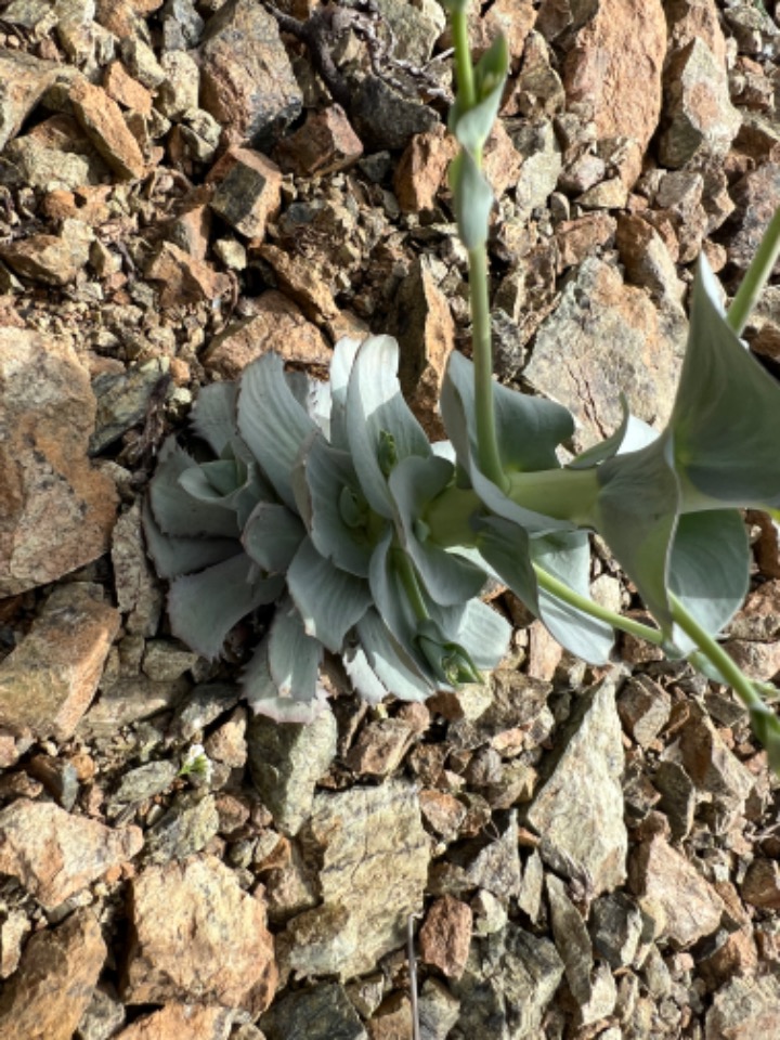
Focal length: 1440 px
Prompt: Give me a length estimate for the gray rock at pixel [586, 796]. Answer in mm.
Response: It's about 92 mm long.

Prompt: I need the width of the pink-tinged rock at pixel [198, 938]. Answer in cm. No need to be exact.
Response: Roughly 6 cm.

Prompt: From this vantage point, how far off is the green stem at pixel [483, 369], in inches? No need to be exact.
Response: It's roughly 17 in from the lens.

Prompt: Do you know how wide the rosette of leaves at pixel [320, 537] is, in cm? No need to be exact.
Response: About 13 cm across.

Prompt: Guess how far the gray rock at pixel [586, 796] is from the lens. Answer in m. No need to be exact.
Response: Maybe 0.65 m.

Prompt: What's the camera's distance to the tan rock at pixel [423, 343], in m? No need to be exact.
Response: It's roughly 0.61 m from the lens.

